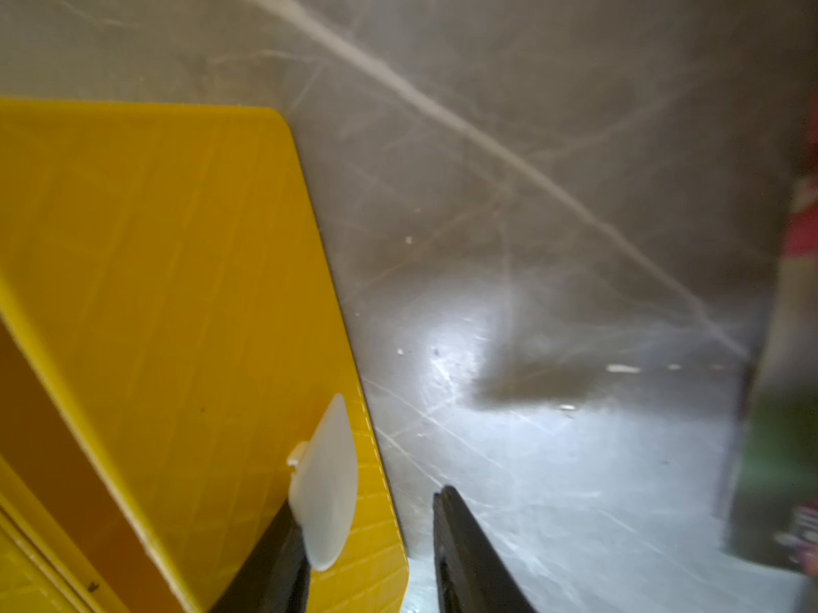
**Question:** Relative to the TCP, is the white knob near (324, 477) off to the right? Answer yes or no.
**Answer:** No.

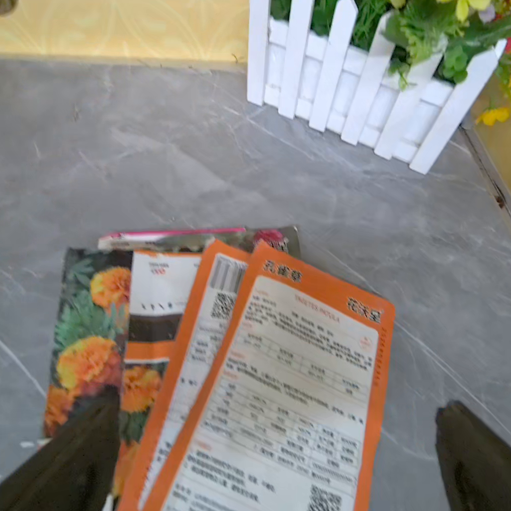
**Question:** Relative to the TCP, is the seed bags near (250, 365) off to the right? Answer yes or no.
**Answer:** No.

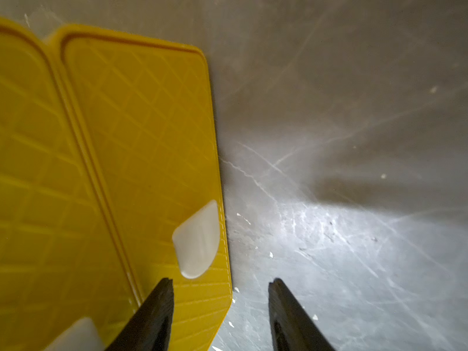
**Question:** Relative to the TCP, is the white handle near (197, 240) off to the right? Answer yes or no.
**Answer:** No.

